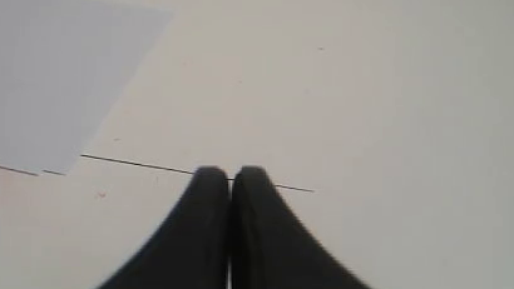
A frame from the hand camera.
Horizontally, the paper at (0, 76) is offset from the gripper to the left.
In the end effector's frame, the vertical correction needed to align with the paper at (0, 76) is 89 millimeters down.
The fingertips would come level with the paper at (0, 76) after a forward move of 326 millimeters.
